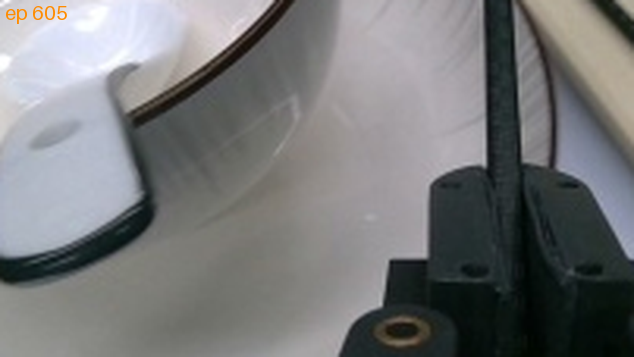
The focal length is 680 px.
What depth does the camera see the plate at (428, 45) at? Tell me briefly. It's roughly 7.1 inches from the lens.
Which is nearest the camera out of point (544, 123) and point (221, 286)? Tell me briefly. It's point (544, 123).
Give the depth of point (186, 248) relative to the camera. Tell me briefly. It's about 6.7 inches away.
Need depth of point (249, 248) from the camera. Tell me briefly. The depth is 6.6 inches.
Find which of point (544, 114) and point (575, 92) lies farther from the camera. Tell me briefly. It's point (575, 92).
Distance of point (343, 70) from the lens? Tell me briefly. Maybe 7.5 inches.
